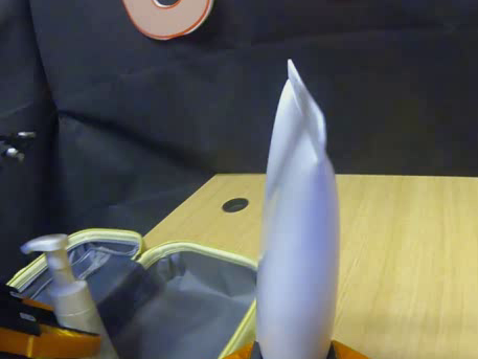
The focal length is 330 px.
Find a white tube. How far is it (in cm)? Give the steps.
Pixel: (297, 254)
Endpoints: (262, 228), (339, 233)
Size in the image = sqrt((339 - 262)^2 + (233 - 228)^2) = 77 px
True size ≈ 2.5 cm
Distance = focal length * true size / size in the image = 330 * 2.5 / 77 = 10.7 cm
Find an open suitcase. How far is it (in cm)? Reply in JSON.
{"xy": [181, 316], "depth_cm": 38.8}
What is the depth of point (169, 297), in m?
0.418
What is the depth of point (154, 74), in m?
0.589
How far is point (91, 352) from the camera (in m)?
0.237
